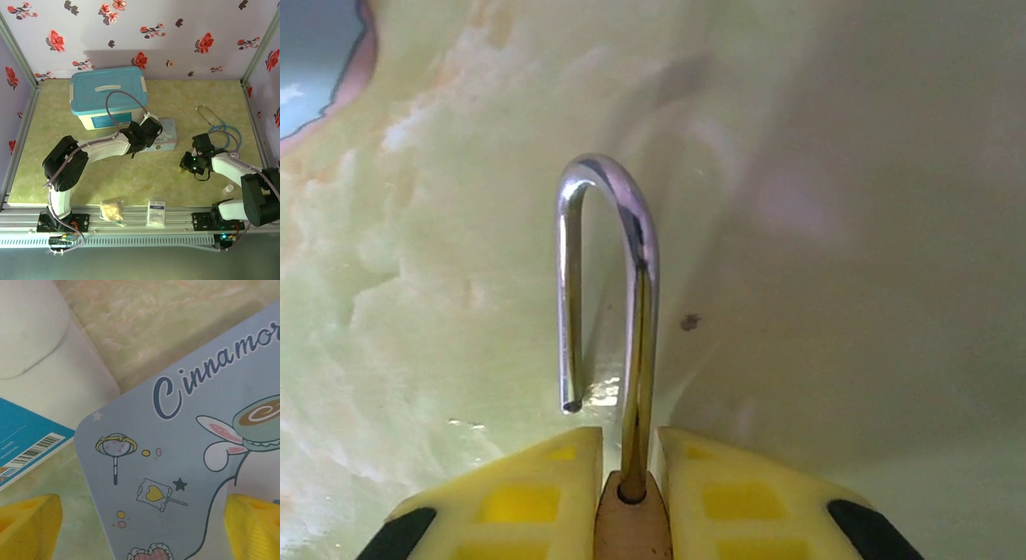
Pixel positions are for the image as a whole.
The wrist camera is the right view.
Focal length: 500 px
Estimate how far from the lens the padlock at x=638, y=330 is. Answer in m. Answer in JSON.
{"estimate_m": 0.073}
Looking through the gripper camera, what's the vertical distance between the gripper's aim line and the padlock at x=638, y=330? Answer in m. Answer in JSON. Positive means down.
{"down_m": -0.031}
